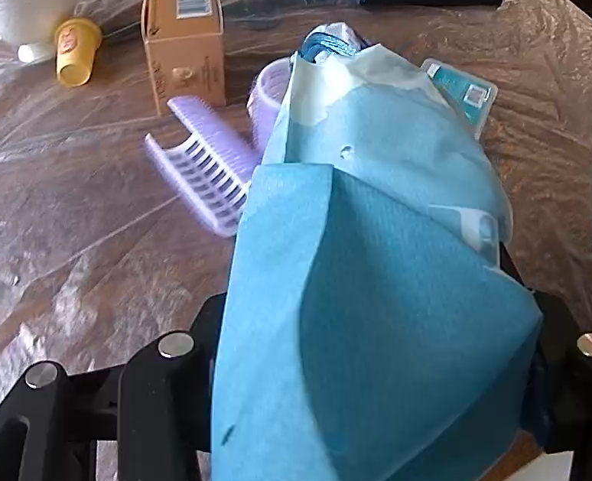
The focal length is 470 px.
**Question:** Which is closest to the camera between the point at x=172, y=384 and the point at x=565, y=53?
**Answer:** point at x=172, y=384

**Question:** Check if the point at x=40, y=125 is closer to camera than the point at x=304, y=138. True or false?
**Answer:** False

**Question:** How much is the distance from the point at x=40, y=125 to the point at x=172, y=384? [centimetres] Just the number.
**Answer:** 26.1

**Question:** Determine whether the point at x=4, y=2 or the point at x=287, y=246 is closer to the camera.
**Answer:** point at x=287, y=246

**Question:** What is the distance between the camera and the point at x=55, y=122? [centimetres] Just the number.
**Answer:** 27.2

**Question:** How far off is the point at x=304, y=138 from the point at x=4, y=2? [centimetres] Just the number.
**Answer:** 27.2

